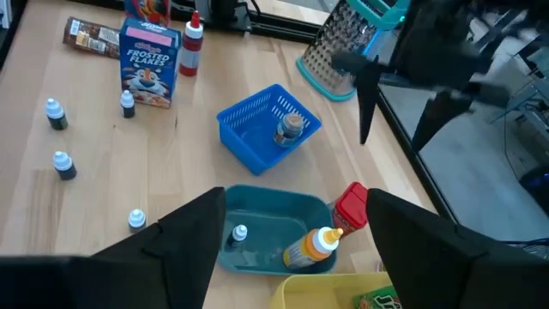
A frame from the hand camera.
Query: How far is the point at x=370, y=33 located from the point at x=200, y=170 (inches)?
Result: 15.8
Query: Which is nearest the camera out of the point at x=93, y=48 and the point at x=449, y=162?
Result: point at x=93, y=48
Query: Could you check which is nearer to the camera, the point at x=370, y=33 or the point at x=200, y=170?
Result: point at x=200, y=170
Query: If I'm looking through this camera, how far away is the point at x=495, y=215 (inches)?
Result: 77.3
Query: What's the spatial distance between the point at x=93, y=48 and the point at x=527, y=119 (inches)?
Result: 146.4
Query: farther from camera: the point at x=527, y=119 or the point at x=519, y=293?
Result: point at x=527, y=119
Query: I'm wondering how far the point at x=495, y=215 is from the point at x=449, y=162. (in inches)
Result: 18.2
